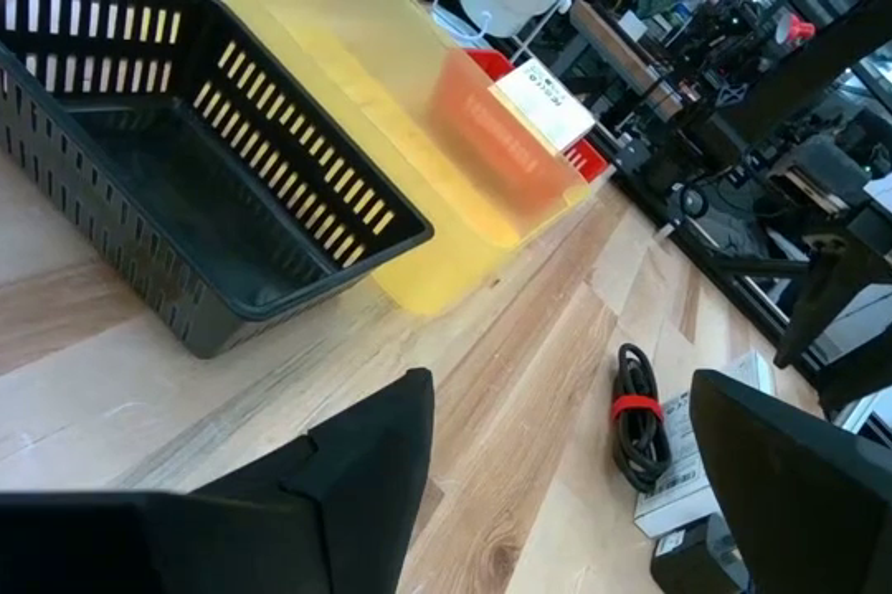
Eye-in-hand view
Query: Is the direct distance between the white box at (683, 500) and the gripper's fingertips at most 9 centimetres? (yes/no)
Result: No.
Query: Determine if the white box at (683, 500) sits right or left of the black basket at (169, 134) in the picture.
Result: right
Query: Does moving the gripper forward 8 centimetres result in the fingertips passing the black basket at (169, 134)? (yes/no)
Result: No.
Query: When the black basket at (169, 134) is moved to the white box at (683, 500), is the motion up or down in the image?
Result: down
